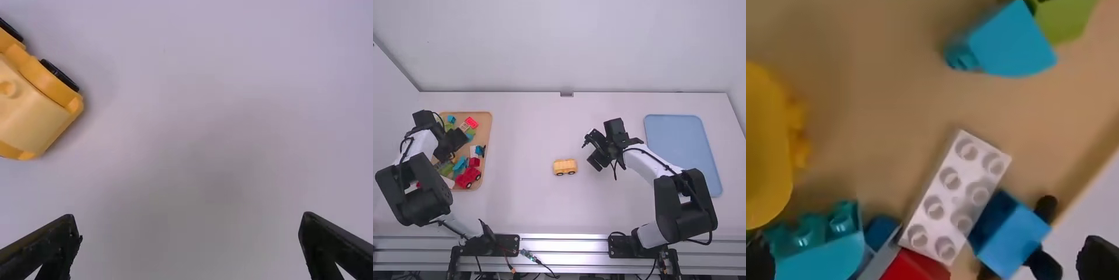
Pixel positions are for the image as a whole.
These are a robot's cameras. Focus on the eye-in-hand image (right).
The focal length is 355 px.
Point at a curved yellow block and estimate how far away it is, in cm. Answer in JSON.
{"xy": [761, 141], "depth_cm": 12.9}
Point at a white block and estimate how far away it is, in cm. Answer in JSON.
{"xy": [954, 197], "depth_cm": 17.3}
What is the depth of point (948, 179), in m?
0.17
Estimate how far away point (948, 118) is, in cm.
17.6
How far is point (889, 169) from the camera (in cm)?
17.4
